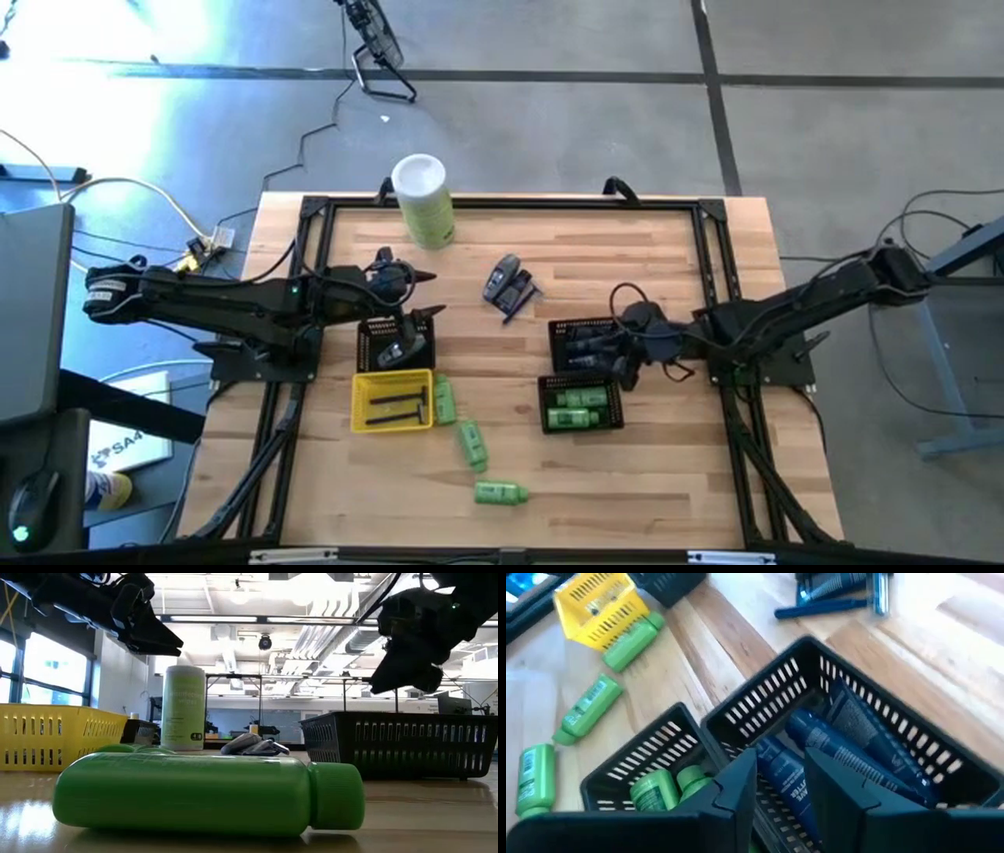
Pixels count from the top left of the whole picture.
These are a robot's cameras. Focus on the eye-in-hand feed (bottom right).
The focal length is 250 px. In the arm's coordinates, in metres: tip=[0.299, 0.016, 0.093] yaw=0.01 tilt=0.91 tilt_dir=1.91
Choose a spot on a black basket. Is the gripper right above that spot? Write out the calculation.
Black basket: pixel (767, 698)
Spot straight below the gripper: (825, 794)
Offset right in the image ≈ -0.033 m
Offset up in the image ≈ 0.075 m
Image right, in the arm's axes = (cos(yaw), sin(yaw)) = (cos(0.01), sin(0.01)) = (1.000, 0.010)
Image up, in the arm's axes = (-sin(yaw), cos(yaw)) = (-0.010, 1.000)
Move = offset right · image right + offset up · image up = -0.033 · (1.000, 0.010) + 0.075 · (-0.010, 1.000) = (-0.034, 0.075) m
Goal = tip + move = (0.299, 0.016) + (-0.034, 0.075) = (0.265, 0.091) m
Distance to move = √((-0.034)² + 0.075²) = 0.082 m
Lined up (within 0.02 m)? 0.082 ≥ 0.02, so no
